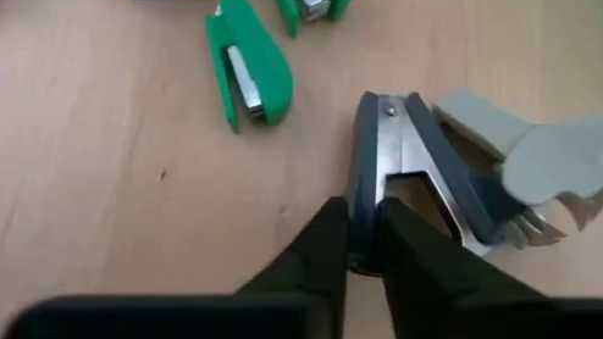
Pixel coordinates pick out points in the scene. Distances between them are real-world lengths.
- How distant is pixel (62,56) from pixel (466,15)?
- 14.1 centimeters
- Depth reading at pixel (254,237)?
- 12.4 centimeters
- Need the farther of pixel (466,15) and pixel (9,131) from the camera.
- Pixel (466,15)
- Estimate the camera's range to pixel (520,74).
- 14.4 centimeters
